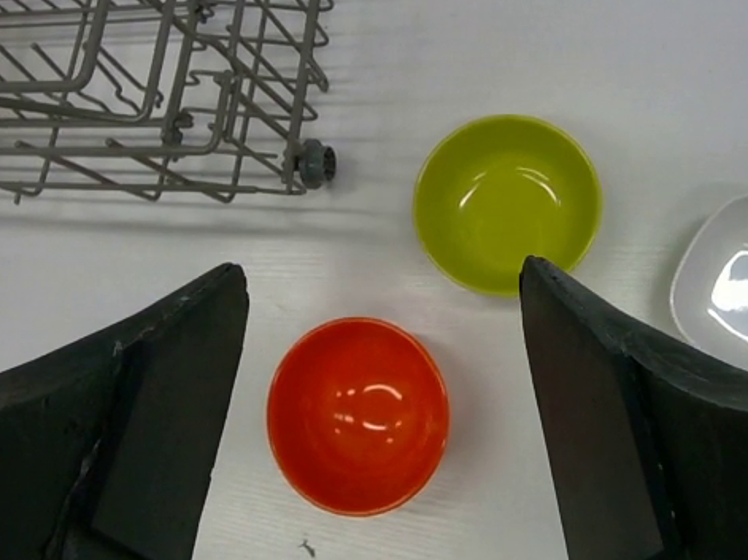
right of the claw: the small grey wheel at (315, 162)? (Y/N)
N.
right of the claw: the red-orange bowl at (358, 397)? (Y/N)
N.
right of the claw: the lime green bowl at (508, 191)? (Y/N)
Y.
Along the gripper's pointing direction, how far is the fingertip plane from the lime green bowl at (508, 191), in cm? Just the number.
19.1
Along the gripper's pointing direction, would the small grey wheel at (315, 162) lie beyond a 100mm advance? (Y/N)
Y.
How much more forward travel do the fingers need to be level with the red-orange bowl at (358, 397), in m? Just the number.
0.078
